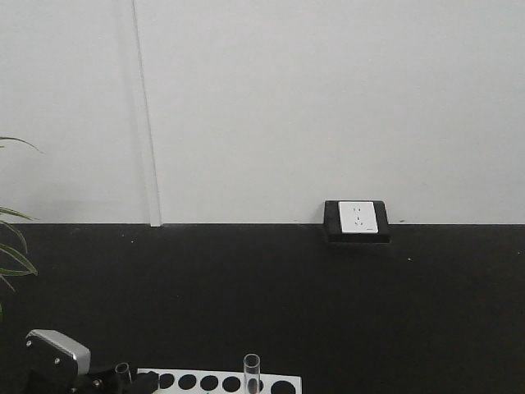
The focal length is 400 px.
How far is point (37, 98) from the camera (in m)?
0.919
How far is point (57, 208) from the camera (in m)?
1.047
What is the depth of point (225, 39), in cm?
86.5
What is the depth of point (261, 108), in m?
0.928
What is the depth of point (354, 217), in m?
0.973
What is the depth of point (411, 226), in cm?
105.0
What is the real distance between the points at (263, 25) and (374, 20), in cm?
23.4
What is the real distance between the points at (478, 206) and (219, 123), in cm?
68.8
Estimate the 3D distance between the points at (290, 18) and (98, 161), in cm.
56.5
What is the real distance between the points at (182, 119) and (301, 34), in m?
0.324
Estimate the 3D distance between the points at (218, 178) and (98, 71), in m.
0.361
